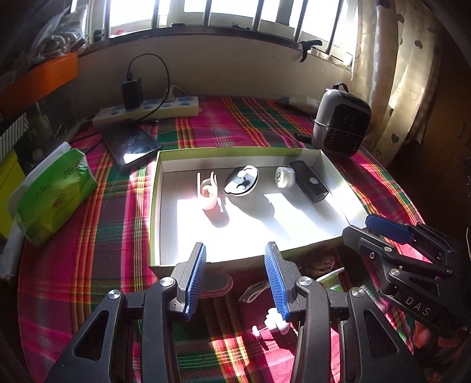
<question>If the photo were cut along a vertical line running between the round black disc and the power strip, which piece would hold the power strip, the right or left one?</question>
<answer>left</answer>
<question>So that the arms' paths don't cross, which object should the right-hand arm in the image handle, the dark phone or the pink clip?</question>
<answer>the pink clip</answer>
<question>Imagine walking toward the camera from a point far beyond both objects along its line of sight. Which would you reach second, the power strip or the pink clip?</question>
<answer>the pink clip</answer>
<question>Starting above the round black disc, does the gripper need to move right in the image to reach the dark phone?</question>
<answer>no</answer>
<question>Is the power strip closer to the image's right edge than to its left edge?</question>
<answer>no</answer>
